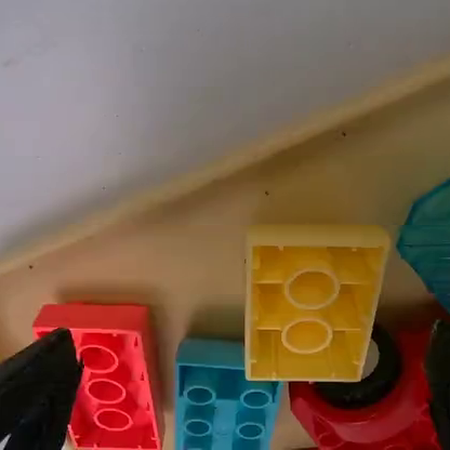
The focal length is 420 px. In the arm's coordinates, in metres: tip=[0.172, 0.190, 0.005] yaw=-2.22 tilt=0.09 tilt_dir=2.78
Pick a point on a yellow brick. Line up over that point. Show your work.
Yellow brick: at (316, 304)
Spot straight below the gripper: (250, 308)
Gap right in the image ≈ 0.016 m
Gap up in the image ≈ 0.000 m
Image right, in the arm's axes = (cos(yaw), sin(yaw)) = (cos(-2.22), sin(-2.22)) = (-0.605, -0.797)
Image up, in the arm's axes = (-sin(yaw), cos(yaw)) = (0.797, -0.605)
Move = gap right · image right + gap up · image up = 0.016 · (-0.605, -0.797) + 0.000 · (0.797, -0.605) = (-0.010, -0.013) m
New position = tip + move = (0.172, 0.190) + (-0.010, -0.013) = (0.162, 0.177) m
Length of the move = √((-0.010)² + (-0.013)²) = 0.016 m
Lined up to begin with (within 0.02 m)? 0.016 < 0.02, so yes
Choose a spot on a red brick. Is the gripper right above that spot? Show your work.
Red brick: at (111, 374)
Spot straight below the gripper: (250, 308)
Gap right in the image ≈ -0.045 m
Gap up in the image ≈ -0.042 m
Image right, in the arm's axes = (cos(yaw), sin(yaw)) = (cos(-2.22), sin(-2.22)) = (-0.605, -0.797)
Image up, in the arm's axes = (-sin(yaw), cos(yaw)) = (0.797, -0.605)
Move = gap right · image right + gap up · image up = -0.045 · (-0.605, -0.797) + (-0.042) · (0.797, -0.605) = (-0.006, 0.061) m
New position = tip + move = (0.172, 0.190) + (-0.006, 0.061) = (0.166, 0.251) m
Length of the move = √((-0.006)² + 0.061²) = 0.061 m
Lined up (within 0.02 m)? 0.061 ≥ 0.02, so no
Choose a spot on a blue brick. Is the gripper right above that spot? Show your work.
Blue brick: at (224, 397)
Spot straight below the gripper: (250, 308)
Gap right in the image ≈ -0.008 m
Gap up in the image ≈ -0.041 m
Image right, in the arm's axes = (cos(yaw), sin(yaw)) = (cos(-2.22), sin(-2.22)) = (-0.605, -0.797)
Image up, in the arm's axes = (-sin(yaw), cos(yaw)) = (0.797, -0.605)
Move = gap right · image right + gap up · image up = -0.008 · (-0.605, -0.797) + (-0.041) · (0.797, -0.605) = (-0.028, 0.031) m
New position = tip + move = (0.172, 0.190) + (-0.028, 0.031) = (0.144, 0.221) m
Length of the move = √((-0.028)² + 0.031²) = 0.042 m
Lined up (within 0.02 m)? 0.042 ≥ 0.02, so no
